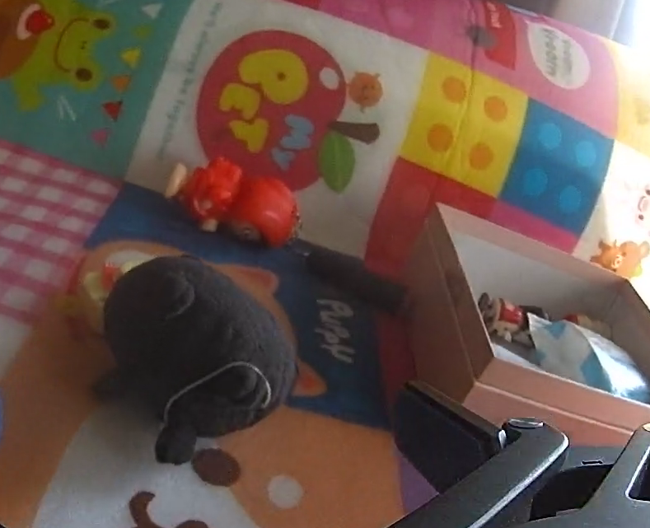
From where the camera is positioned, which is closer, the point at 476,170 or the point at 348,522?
the point at 348,522

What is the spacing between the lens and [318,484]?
0.280 meters

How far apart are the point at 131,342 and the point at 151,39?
302mm

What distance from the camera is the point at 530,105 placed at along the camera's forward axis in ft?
1.698

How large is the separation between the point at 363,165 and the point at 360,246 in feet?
0.216

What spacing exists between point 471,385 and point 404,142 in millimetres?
252

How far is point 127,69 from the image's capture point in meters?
0.453

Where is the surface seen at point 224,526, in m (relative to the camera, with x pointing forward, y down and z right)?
(0.238, 0.110, -0.038)

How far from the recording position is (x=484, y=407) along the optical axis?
12.08 inches

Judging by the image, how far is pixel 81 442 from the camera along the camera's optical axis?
244 millimetres

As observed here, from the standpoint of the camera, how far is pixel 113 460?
243mm

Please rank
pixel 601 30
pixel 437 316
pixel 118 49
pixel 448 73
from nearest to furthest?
1. pixel 437 316
2. pixel 118 49
3. pixel 448 73
4. pixel 601 30

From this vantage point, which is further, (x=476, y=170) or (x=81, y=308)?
(x=476, y=170)

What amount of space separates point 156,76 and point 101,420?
299 mm

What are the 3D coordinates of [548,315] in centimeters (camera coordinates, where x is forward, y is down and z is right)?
(45.5, 4.0, 17.5)

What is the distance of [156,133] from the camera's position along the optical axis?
462 millimetres

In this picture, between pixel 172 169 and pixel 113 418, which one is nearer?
pixel 113 418

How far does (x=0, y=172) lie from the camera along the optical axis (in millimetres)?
407

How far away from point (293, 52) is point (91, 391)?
0.323 meters

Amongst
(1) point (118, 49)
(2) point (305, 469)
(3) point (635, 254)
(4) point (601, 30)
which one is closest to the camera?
(2) point (305, 469)

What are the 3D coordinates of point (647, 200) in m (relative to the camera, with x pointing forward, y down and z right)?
(0.549, -0.057, 0.323)

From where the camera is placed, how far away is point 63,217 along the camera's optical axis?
1.276 feet

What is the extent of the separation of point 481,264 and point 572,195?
131mm
